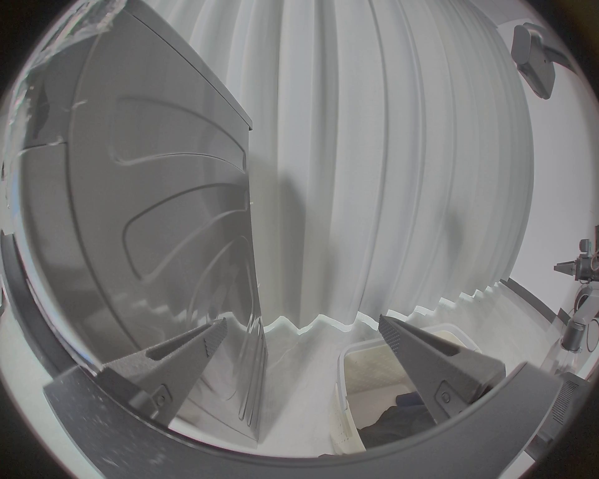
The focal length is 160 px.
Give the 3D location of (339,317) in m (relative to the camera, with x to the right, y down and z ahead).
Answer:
(0.202, 0.391, 0.752)

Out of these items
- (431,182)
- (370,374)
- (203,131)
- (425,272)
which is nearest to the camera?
(203,131)

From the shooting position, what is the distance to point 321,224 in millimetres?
600

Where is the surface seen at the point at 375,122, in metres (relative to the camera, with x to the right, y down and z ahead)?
(0.257, -0.394, 0.445)

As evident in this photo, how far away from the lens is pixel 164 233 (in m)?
0.110

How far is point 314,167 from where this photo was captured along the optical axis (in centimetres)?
48.8

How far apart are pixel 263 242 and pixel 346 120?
21.36 inches

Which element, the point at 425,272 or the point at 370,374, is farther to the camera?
the point at 425,272

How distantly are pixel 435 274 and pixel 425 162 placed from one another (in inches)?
23.36

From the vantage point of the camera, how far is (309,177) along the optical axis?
490 mm

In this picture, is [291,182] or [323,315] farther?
[323,315]

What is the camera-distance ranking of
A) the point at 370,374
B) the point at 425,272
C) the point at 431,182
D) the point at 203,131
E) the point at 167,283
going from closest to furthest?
1. the point at 167,283
2. the point at 203,131
3. the point at 370,374
4. the point at 431,182
5. the point at 425,272

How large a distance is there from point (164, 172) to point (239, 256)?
0.731 feet

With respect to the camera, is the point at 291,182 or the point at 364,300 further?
the point at 364,300

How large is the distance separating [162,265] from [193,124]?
14.4 cm

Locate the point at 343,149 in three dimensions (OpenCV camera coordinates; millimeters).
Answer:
(160, -329, 536)

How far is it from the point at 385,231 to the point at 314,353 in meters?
0.612

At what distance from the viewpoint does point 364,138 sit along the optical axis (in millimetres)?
484

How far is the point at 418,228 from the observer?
64.2 centimetres

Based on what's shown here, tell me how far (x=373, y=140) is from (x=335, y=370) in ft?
2.865

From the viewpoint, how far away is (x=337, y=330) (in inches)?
29.18

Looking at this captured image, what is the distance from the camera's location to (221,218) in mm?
227

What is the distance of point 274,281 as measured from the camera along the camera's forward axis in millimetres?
677
